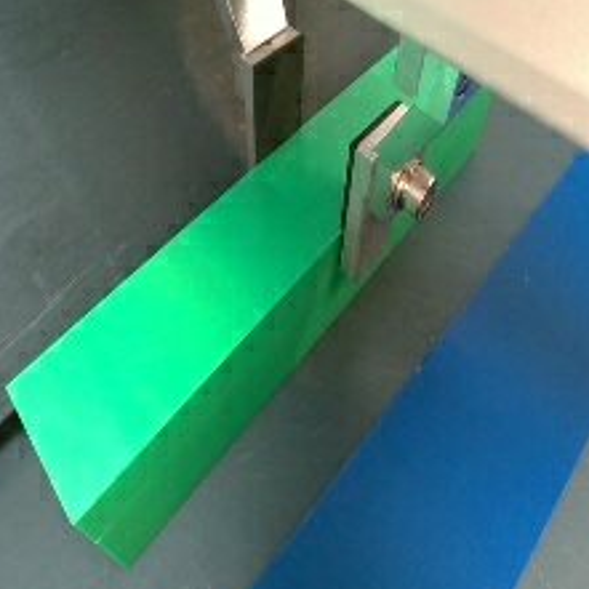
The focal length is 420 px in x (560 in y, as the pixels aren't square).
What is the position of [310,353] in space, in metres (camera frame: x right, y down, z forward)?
(0.006, 0.016, 0.153)

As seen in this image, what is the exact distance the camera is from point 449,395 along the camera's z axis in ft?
0.340

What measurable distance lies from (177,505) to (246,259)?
0.201ft

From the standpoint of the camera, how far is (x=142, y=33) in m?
0.152

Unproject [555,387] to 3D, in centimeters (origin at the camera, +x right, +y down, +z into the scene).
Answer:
(6.5, 1.7, 10.4)

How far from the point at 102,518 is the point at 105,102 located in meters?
0.103

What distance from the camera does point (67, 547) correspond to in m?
0.123

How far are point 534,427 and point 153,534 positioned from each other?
4.15 inches

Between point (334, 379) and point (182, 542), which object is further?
point (334, 379)

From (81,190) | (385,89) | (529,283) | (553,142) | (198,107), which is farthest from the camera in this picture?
(553,142)

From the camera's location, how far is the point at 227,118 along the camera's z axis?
169 millimetres

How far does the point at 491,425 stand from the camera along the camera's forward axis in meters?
0.100

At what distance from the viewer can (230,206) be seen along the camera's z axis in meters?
0.150

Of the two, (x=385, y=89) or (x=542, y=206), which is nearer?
(x=542, y=206)

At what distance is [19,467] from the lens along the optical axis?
0.439 feet

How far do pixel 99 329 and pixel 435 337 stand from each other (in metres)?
0.116

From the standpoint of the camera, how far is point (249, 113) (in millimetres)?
151

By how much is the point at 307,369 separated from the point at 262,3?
9.6 cm

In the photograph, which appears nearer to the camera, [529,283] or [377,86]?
[529,283]

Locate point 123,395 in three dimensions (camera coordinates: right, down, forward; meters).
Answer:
(-0.048, 0.021, 0.117)

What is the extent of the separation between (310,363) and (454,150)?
10.1cm

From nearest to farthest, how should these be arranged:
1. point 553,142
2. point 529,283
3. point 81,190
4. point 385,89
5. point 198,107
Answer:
point 529,283
point 81,190
point 198,107
point 385,89
point 553,142

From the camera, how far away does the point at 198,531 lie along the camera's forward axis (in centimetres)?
12.5
